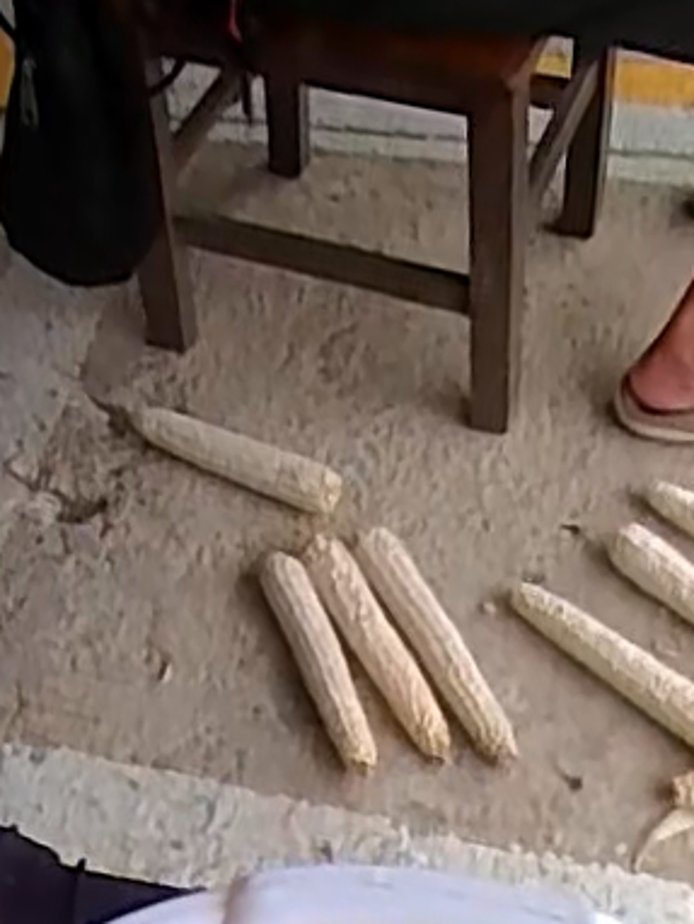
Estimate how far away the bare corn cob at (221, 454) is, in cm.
105.7
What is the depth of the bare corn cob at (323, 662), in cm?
94.4
